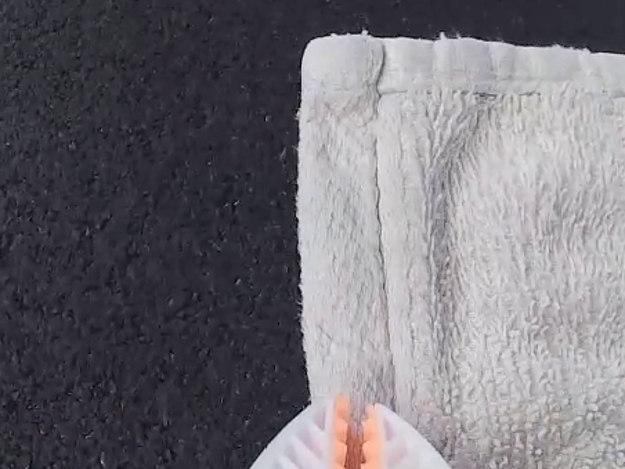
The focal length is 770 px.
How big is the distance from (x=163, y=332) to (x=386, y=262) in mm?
37

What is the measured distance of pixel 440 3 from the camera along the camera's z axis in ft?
0.460

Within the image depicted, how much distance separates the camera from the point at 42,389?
113 millimetres

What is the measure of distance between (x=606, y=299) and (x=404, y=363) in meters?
0.038

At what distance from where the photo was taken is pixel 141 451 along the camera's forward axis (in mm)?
111

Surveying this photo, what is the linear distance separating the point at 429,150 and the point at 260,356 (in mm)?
45

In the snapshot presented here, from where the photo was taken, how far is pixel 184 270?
0.120m

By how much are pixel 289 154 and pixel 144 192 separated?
0.083ft

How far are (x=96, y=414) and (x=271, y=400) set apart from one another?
0.092 feet

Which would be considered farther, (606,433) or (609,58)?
(609,58)

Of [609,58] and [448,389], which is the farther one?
[609,58]

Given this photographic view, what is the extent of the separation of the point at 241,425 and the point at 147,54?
68 millimetres

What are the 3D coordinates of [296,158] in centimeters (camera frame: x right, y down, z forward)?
(-0.3, -1.3, 12.7)

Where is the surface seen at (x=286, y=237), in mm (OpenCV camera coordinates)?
(-4, 0, 123)

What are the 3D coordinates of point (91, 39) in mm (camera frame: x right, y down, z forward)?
(-42, -37, 133)

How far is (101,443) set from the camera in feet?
0.364

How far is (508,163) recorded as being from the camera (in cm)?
13.0

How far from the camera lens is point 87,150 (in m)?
0.126

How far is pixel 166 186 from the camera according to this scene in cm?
12.5

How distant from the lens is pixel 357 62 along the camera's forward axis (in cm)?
13.4

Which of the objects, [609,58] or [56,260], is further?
[609,58]
